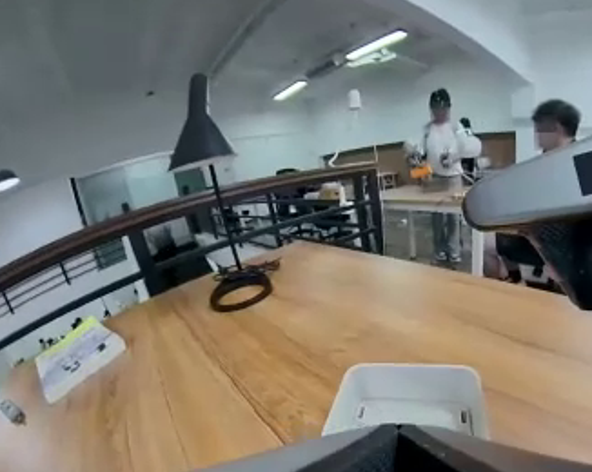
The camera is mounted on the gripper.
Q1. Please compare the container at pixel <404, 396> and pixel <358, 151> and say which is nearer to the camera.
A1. The container at pixel <404, 396>.

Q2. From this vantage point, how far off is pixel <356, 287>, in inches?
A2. 21.4 in from the camera.

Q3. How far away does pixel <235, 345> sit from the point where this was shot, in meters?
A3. Maybe 0.444 m.

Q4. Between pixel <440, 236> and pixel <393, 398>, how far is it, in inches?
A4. It comes to 113.5 in.

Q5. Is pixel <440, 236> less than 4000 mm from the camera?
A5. yes

